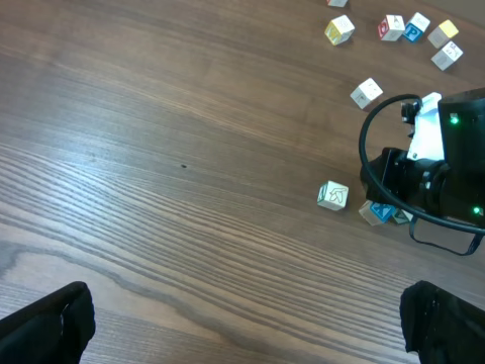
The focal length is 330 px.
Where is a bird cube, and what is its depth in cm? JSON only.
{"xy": [334, 192], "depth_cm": 44.1}
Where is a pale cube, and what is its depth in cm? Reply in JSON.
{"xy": [449, 55], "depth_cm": 55.1}
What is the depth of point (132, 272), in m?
0.397
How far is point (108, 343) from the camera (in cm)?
37.1
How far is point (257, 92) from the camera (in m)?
0.495
